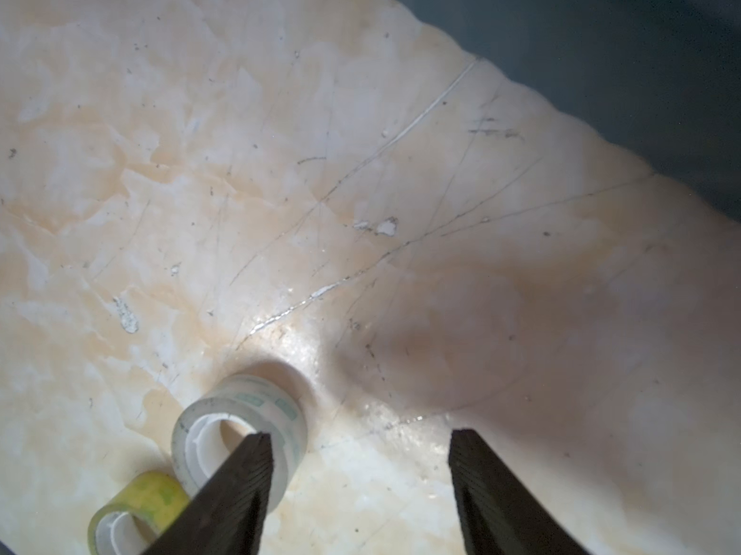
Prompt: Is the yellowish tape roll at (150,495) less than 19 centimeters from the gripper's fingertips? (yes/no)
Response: yes

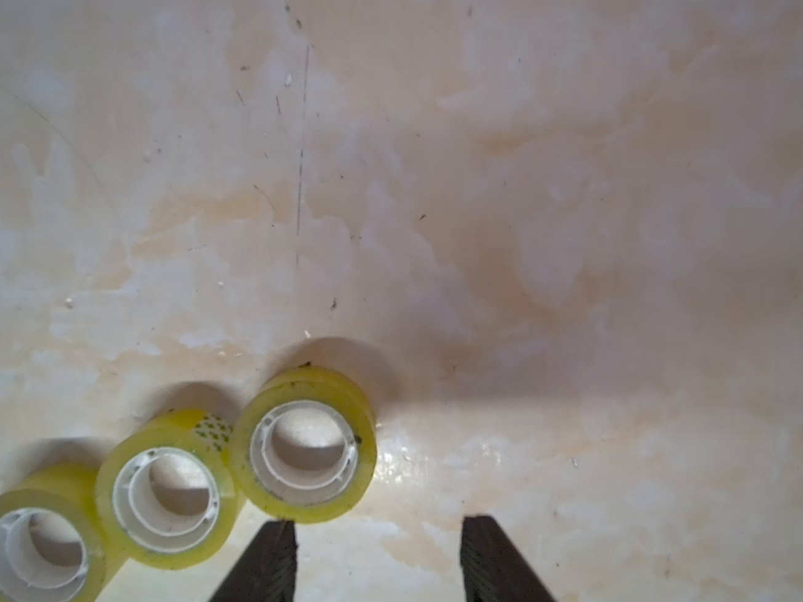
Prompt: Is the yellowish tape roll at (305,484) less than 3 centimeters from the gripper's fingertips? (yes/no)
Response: no

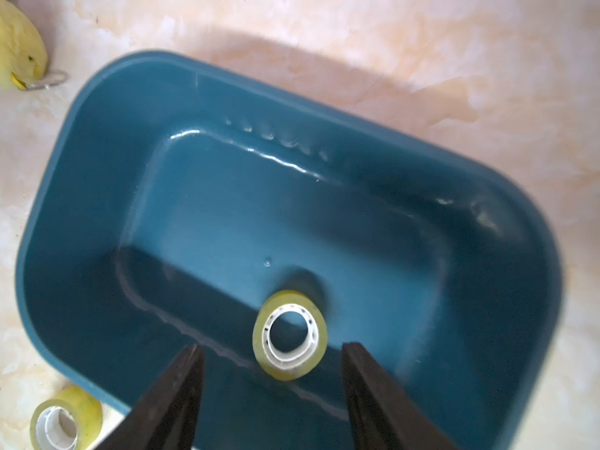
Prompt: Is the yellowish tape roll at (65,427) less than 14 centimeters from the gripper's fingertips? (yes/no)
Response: no

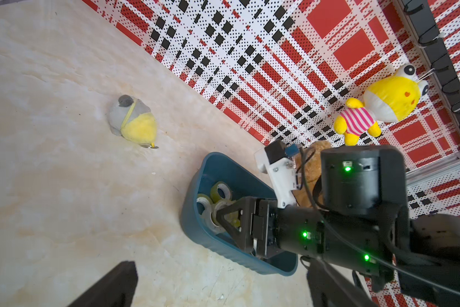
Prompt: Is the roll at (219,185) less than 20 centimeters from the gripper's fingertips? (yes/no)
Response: no

